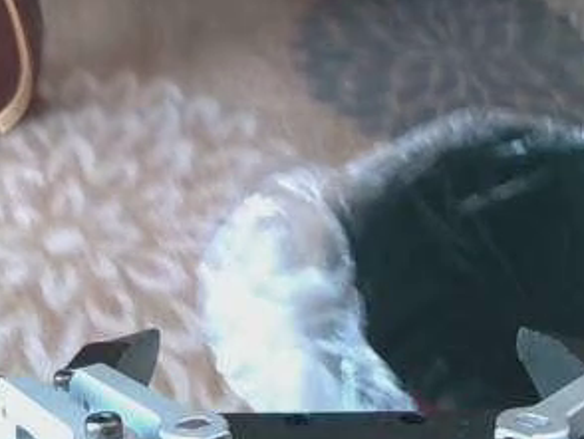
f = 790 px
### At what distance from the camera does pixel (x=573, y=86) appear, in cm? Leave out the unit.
84.5

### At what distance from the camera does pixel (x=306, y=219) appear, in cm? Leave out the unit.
31.4

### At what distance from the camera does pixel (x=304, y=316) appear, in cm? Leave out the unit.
28.4

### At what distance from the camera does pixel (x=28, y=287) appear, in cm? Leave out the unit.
61.9

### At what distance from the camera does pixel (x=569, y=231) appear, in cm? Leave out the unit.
42.7

